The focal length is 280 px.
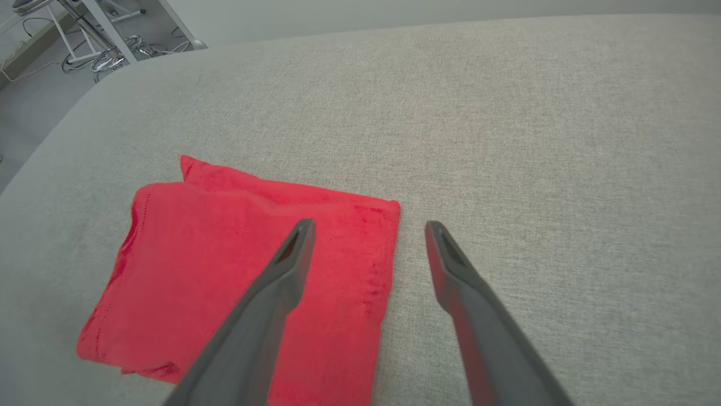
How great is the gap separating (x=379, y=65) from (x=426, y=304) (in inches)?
10.35

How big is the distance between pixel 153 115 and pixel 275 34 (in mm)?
424

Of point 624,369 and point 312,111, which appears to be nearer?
point 624,369

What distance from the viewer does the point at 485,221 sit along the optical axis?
0.201 meters

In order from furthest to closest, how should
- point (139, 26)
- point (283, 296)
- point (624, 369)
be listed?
point (139, 26) → point (624, 369) → point (283, 296)

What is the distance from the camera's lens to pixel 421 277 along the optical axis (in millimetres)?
195

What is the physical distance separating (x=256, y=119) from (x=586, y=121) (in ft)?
1.048

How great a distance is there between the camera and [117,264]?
0.223m

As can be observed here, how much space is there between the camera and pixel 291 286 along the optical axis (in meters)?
0.083

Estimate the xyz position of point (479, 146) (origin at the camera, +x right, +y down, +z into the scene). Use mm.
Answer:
(100, -46, 231)

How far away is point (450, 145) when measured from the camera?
0.237m

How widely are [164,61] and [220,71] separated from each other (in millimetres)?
188

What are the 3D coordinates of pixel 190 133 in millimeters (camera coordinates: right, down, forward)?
(-205, -83, 334)

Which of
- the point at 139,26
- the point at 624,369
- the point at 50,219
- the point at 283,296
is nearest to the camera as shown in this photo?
the point at 283,296

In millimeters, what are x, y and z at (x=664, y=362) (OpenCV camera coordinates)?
(171, 90, 144)

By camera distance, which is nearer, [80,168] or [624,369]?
[624,369]

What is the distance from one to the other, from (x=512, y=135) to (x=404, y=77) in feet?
0.422

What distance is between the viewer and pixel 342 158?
0.842ft

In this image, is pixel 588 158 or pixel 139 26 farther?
pixel 139 26

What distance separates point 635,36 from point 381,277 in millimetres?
355

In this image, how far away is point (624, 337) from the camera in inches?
6.03

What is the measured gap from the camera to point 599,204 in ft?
0.619

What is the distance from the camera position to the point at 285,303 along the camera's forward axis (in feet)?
0.263
